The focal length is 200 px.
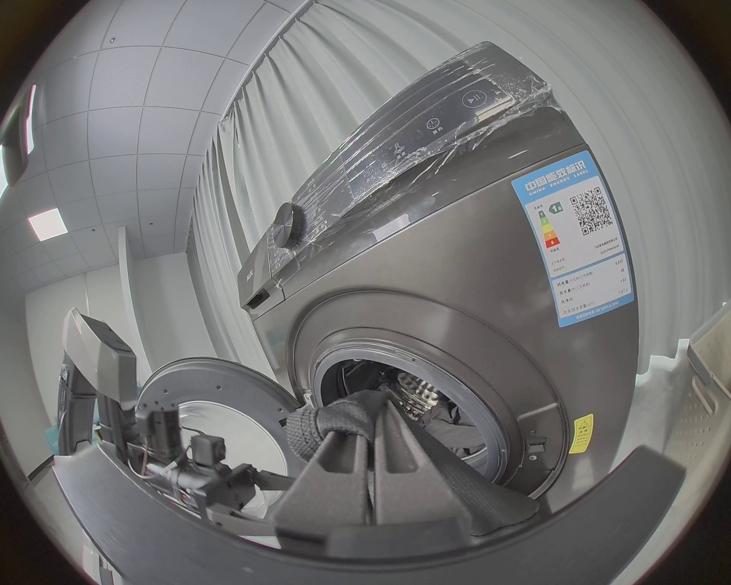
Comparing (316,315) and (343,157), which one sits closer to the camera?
(343,157)

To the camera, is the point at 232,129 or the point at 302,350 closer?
the point at 302,350

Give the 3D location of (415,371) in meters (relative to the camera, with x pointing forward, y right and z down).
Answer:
(0.192, 0.050, 0.082)

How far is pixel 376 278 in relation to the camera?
189mm

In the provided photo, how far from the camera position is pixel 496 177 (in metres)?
0.109

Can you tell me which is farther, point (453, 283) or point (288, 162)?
point (288, 162)

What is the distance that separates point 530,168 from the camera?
0.311 feet

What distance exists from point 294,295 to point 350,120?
0.906 meters

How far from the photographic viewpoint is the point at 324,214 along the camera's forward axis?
0.200 meters

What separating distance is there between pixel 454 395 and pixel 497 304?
0.101 metres

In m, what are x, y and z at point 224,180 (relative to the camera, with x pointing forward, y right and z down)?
(1.373, -1.250, -0.980)

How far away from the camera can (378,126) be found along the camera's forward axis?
149 millimetres

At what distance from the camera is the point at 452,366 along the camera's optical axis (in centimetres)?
17.5

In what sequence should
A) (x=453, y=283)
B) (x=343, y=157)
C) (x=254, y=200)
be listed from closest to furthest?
(x=453, y=283), (x=343, y=157), (x=254, y=200)

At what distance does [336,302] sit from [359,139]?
0.599 feet

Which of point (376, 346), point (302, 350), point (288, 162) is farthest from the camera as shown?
point (288, 162)

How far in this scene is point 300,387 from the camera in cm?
37.6

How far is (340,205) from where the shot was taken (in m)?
0.184

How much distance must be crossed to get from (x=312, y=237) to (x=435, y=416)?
15.39 inches

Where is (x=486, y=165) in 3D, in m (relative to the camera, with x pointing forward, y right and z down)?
(0.110, 0.084, -0.088)

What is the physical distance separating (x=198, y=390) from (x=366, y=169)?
1.513ft

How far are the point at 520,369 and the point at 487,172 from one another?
0.156 m

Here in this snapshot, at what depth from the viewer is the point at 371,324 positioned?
0.727 ft
